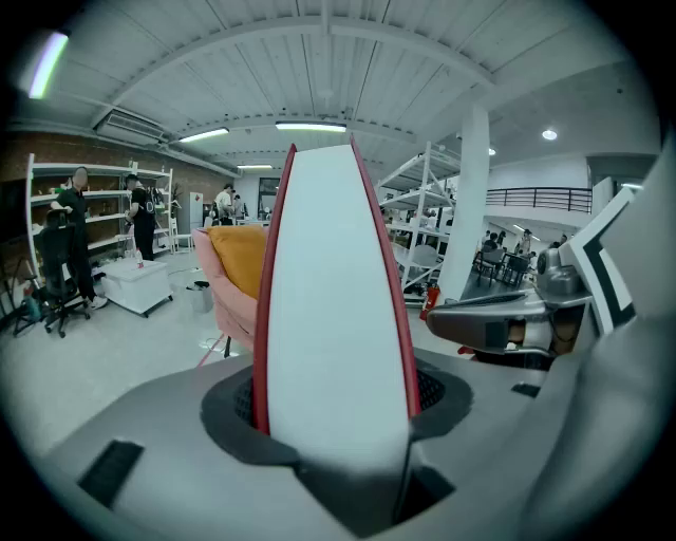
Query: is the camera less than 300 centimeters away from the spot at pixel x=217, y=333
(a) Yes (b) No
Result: a
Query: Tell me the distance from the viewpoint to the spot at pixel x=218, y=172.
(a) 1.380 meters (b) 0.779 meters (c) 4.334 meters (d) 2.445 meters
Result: c
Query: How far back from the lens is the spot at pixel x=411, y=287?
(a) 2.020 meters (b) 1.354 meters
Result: a
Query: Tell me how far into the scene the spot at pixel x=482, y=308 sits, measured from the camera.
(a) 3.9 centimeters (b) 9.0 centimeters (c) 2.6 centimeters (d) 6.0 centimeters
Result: b
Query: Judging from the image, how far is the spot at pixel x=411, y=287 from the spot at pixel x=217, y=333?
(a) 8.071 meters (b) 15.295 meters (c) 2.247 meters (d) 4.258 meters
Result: c
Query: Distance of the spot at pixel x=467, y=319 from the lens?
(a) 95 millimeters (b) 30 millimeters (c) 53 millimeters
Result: a
